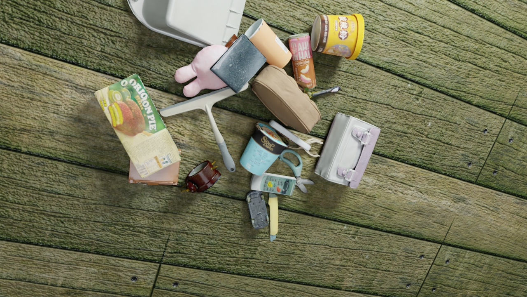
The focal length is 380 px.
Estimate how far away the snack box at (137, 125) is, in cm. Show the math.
Edge pixels: (114, 83), (161, 169)
Real size ≈ 24.7 cm
Size in pixels = sqrt((161 - 114)^2 + (169 - 83)^2) = 98 px
Distance from the camera = focal length * real size / size in pixels = 380 * 24.7 / 98 = 95.8 cm
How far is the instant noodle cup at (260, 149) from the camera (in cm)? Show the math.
Edge pixels: (275, 130), (244, 168)
Real size ≈ 13.7 cm
Size in pixels = sqrt((275 - 244)^2 + (168 - 130)^2) = 49 px
Distance from the camera = focal length * real size / size in pixels = 380 * 13.7 / 49 = 106.2 cm
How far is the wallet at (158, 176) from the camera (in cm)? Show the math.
Edge pixels: (128, 172), (178, 173)
Real size ≈ 13.5 cm
Size in pixels = sqrt((178 - 128)^2 + (173 - 172)^2) = 50 px
Distance from the camera = focal length * real size / size in pixels = 380 * 13.5 / 50 = 102.6 cm
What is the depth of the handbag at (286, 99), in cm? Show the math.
Edge pixels: (259, 72), (312, 128)
Real size ≈ 20.4 cm
Size in pixels = sqrt((312 - 259)^2 + (128 - 72)^2) = 77 px
Distance from the camera = focal length * real size / size in pixels = 380 * 20.4 / 77 = 100.7 cm
